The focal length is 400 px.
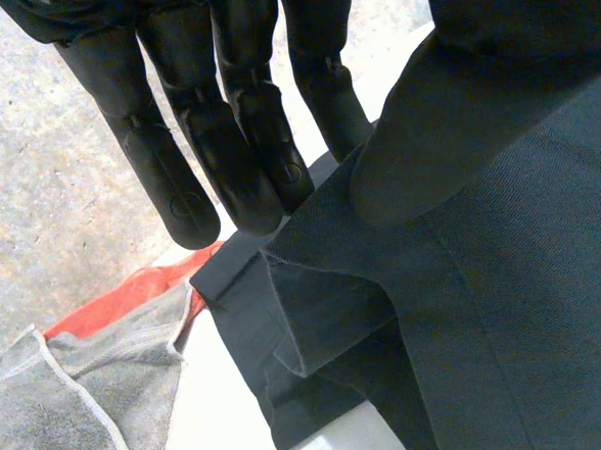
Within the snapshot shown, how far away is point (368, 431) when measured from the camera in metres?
0.238

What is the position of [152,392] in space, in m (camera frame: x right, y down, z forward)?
(-0.139, 0.158, 0.371)

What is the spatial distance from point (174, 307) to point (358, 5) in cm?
76.2

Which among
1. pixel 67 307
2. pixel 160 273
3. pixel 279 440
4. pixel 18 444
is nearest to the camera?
pixel 279 440

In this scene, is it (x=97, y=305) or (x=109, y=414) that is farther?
(x=97, y=305)

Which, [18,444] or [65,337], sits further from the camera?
[65,337]

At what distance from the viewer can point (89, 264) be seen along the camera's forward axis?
65.5 cm

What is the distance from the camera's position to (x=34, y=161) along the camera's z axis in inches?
23.59

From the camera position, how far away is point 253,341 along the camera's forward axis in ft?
1.171

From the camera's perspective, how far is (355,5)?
871 mm

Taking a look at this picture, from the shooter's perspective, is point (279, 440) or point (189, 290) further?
point (189, 290)

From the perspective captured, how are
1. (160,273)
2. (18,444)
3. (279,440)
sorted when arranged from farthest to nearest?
(160,273) → (18,444) → (279,440)

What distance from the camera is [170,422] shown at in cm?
33.5

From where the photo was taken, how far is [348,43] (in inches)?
34.38

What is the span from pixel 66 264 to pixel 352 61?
27.16 inches

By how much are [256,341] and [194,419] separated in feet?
0.263

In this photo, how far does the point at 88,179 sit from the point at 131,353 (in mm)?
355

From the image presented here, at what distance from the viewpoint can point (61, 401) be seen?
38.0 cm

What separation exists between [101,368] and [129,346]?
4.0 cm

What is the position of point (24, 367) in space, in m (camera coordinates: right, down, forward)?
(-0.323, 0.168, 0.460)

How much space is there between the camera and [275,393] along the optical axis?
29.0 cm

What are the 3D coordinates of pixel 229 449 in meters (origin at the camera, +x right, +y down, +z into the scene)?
(-0.051, 0.161, 0.281)

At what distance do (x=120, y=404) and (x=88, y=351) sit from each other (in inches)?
5.05
